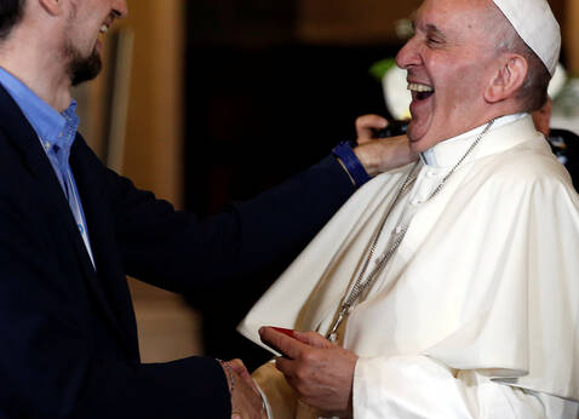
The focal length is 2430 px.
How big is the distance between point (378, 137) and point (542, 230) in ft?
5.13

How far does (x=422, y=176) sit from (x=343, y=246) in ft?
1.60

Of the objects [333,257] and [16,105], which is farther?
[333,257]

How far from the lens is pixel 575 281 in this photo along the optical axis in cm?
449

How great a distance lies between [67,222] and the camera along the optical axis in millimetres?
4412

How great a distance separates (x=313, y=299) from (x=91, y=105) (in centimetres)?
986

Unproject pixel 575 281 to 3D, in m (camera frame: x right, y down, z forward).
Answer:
(0.53, 0.13, 4.49)

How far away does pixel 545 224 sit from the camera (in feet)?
14.9

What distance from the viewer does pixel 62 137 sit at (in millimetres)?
4684

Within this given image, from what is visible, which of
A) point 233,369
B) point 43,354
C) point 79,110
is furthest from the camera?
point 79,110

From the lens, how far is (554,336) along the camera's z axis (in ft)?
14.4

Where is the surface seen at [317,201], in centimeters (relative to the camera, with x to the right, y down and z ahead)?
(7, -2, 575)

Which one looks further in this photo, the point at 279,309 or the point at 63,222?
the point at 279,309

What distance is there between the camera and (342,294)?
526cm

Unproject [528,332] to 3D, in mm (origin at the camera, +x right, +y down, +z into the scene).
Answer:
(433, 223, 4411)

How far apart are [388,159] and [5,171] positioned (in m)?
1.63

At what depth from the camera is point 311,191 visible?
18.9 ft

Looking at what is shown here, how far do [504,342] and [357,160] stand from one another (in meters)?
1.46

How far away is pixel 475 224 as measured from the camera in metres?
4.65

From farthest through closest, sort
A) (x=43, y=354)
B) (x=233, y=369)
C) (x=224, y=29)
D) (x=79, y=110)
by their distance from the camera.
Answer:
1. (x=224, y=29)
2. (x=79, y=110)
3. (x=233, y=369)
4. (x=43, y=354)

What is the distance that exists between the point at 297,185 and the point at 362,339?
1100 mm

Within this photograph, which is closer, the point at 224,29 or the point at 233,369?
the point at 233,369

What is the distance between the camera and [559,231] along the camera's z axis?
454 cm
